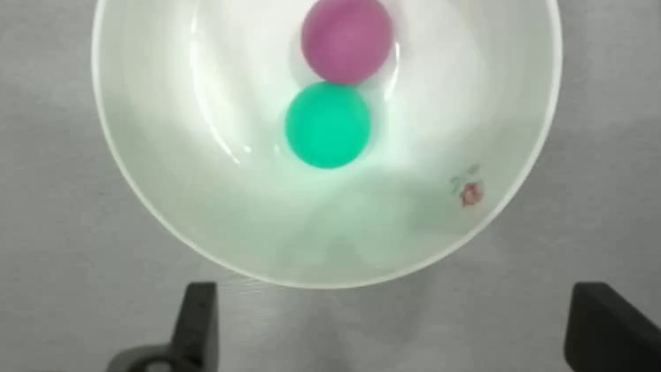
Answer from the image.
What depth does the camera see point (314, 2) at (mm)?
298 millimeters.
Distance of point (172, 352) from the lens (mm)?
120 millimeters or so.
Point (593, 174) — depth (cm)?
About 34.1 centimeters from the camera.
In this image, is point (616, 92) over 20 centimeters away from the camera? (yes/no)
yes
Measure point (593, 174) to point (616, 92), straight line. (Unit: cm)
I get 4.1 centimeters.
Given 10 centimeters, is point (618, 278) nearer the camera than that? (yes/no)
no
